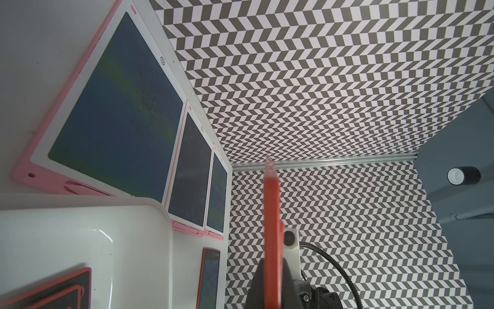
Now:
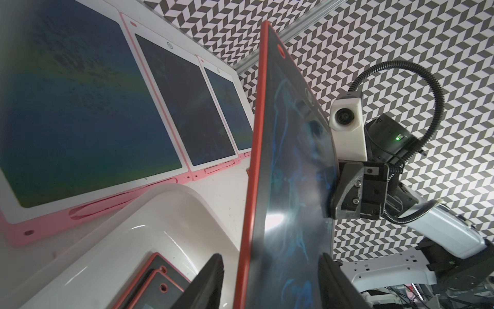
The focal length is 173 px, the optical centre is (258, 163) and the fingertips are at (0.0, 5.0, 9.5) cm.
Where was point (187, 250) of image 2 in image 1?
[114, 290]
